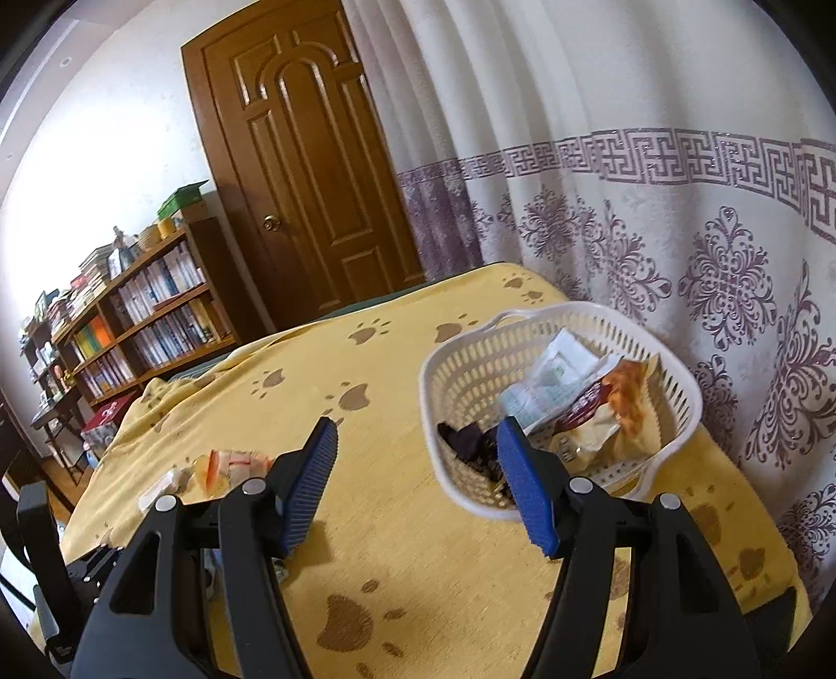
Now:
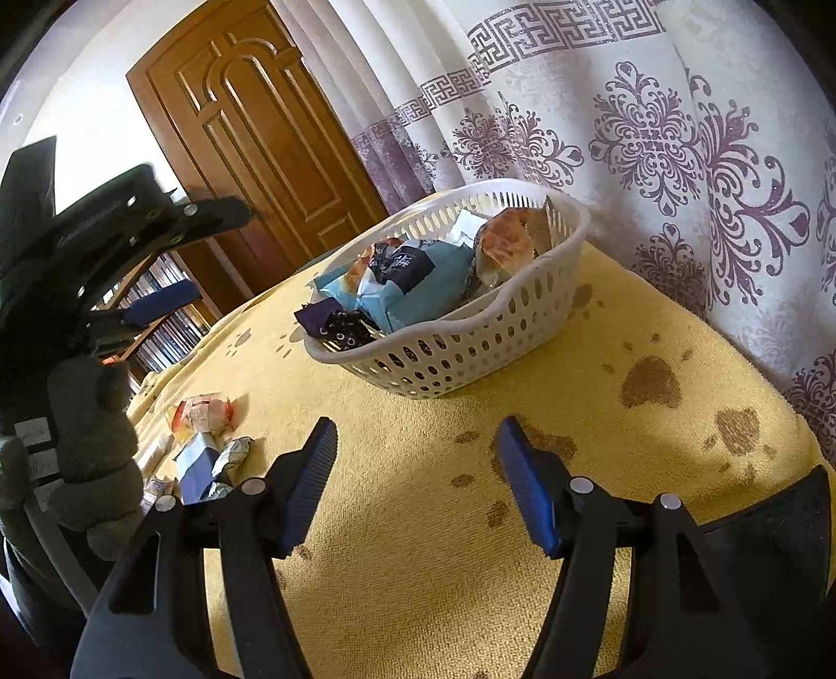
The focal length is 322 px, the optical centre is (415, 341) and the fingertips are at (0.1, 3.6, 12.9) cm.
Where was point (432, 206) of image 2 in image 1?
[534, 315]
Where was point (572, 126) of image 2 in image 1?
[672, 261]
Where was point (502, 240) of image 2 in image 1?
[629, 404]
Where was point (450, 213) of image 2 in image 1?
[549, 328]
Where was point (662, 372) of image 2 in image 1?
[712, 516]
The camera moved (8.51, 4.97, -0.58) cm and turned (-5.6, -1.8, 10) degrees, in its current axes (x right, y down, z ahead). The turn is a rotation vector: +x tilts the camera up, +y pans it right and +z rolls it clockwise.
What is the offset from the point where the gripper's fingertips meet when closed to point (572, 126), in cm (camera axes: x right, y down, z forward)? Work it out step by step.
Match in image 1: (672, 261)
Lens distortion: too large to triangulate
Depth ≈ 19.9 cm
Right of the camera ≈ 13.1 cm
Down from the camera ≈ -18.0 cm
From the fingertips = (right, down, depth) - fingertips = (13.1, -18.0, 19.9) - (0.1, 3.6, 12.9) = (13.0, -21.6, 7.0) cm
Would the fingertips close on that exact spot? no
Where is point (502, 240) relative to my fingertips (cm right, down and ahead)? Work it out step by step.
Match in image 1: (629, 404)
Lens distortion: too large to triangulate
Depth ≈ 15.1 cm
Right of the camera ≈ 4.4 cm
Down from the camera ≈ -5.1 cm
From the fingertips = (right, down, depth) - fingertips = (4.4, -5.1, 15.1) - (0.1, 3.6, 12.9) = (4.3, -8.7, 2.2) cm
Would the fingertips close on that exact spot? no
